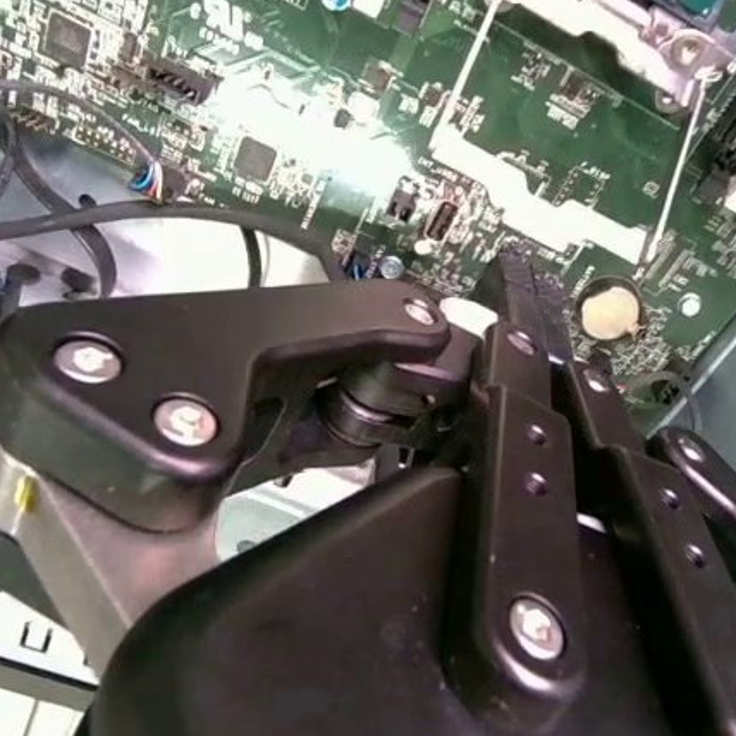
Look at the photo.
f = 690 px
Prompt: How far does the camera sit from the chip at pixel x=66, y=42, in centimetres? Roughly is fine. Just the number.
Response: 19

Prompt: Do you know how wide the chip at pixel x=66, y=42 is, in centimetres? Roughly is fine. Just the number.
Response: 1

